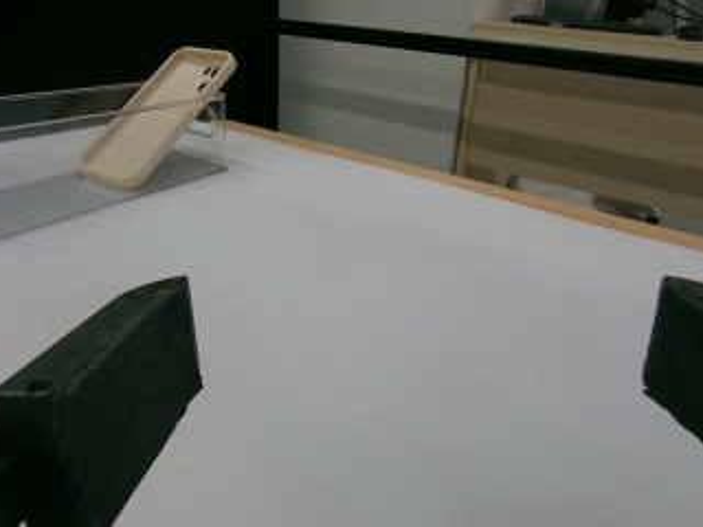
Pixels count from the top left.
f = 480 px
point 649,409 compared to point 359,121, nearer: Point 649,409
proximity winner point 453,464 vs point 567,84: Point 453,464
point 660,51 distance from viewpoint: 115.6 cm
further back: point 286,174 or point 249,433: Point 286,174
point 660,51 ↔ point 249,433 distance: 139.9 cm
